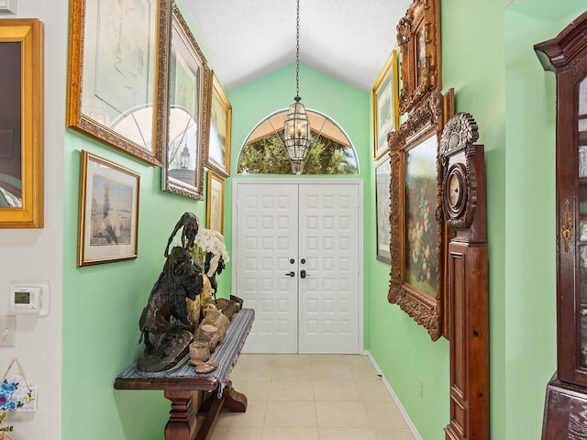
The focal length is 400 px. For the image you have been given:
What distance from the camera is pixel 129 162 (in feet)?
6.61

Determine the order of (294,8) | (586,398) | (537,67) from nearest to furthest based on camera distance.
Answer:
(586,398)
(537,67)
(294,8)

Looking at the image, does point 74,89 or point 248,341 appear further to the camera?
point 248,341

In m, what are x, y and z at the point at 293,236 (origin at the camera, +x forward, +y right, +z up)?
(4.83, -0.01, -0.20)

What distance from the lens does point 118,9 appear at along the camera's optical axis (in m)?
1.81

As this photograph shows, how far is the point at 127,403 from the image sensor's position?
1.99 metres

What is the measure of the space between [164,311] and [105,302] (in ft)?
1.01

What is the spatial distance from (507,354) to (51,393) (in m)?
1.76

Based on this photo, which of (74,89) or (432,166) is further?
(432,166)

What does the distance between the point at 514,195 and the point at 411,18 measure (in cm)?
166

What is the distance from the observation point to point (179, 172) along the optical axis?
2.76 m

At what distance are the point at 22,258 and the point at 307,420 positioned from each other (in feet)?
8.10

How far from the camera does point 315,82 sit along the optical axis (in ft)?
16.0

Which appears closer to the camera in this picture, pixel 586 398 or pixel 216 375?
pixel 586 398

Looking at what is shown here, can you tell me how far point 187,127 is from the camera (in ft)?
9.60

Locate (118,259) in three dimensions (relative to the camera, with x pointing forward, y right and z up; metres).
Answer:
(1.86, -0.82, -0.19)

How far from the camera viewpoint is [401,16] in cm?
308

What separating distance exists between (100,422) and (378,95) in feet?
12.5

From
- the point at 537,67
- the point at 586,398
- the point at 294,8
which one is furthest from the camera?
the point at 294,8

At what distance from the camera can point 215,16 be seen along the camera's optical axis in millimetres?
3174

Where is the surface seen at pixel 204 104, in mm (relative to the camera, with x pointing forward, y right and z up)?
(3416, -761, 997)

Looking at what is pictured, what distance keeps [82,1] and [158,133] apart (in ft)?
2.93

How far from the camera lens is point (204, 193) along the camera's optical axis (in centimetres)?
375
